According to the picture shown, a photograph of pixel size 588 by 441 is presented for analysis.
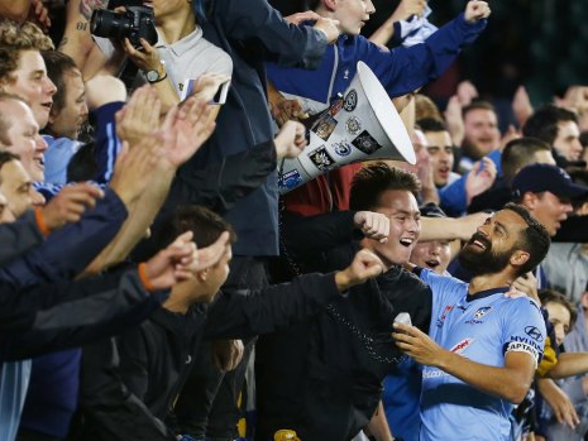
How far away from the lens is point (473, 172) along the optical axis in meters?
15.9

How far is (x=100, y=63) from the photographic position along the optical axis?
12266 millimetres

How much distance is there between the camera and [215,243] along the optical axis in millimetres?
8664

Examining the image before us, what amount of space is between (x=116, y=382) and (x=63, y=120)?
2.38 metres

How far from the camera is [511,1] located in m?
28.5

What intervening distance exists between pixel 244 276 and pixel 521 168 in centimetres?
502

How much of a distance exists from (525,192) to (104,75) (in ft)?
15.4

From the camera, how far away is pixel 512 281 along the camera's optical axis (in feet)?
40.4

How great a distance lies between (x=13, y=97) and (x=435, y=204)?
5215 millimetres

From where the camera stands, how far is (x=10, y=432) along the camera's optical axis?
8695 mm

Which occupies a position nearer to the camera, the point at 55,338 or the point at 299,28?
the point at 55,338

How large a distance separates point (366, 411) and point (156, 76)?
2160mm

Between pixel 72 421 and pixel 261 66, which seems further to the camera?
pixel 261 66

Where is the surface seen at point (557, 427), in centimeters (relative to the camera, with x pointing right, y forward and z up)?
(122, 1511, -96)

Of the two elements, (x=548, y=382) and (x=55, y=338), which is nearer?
(x=55, y=338)

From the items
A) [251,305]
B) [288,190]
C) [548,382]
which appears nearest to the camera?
[251,305]

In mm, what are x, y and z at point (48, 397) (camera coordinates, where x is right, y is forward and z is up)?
(-679, 9008, -490)

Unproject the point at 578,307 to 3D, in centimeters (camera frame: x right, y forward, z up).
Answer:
(143, 1639, -44)

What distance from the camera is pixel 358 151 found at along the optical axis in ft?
37.0

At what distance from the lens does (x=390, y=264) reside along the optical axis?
40.1 ft

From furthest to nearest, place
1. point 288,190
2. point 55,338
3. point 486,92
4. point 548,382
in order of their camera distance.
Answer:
point 486,92
point 548,382
point 288,190
point 55,338

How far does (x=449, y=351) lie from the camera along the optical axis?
11062 mm

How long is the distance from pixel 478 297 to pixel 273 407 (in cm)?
92
